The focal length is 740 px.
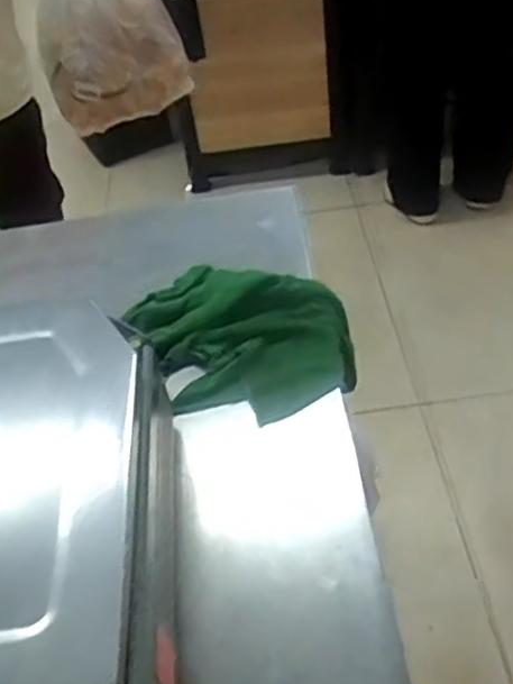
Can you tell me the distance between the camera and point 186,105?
6.106ft

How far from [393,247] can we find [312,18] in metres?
0.670

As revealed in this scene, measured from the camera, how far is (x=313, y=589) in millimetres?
621

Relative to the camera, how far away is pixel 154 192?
229.5 centimetres

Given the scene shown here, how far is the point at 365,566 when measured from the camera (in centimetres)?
62.7

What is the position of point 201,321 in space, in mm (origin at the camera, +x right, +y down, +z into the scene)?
(-59, -22, 801)

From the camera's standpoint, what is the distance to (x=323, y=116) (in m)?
1.932

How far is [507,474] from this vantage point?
1611mm

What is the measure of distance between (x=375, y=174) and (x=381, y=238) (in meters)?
0.195

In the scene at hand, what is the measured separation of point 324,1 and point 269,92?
289mm

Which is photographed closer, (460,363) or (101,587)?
(101,587)

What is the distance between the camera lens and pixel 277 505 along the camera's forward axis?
2.241 feet

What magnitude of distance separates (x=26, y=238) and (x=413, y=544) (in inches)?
34.21

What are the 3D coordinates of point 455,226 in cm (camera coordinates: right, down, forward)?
(56.4, -32.8, 207.7)

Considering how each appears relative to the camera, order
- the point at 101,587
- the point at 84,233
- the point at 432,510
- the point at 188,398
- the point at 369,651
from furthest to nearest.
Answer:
the point at 432,510
the point at 84,233
the point at 188,398
the point at 369,651
the point at 101,587

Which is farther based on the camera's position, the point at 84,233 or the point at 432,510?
the point at 432,510

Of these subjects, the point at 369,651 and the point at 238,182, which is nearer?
the point at 369,651

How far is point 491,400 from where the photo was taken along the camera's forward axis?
1753mm

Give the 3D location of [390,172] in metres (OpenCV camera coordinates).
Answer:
(0.378, -0.479, 2.063)

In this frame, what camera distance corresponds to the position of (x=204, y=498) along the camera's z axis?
69.4 cm

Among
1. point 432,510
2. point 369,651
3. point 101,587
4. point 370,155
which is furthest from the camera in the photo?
point 370,155

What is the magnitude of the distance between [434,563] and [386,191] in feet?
3.594

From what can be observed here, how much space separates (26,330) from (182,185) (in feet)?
5.570
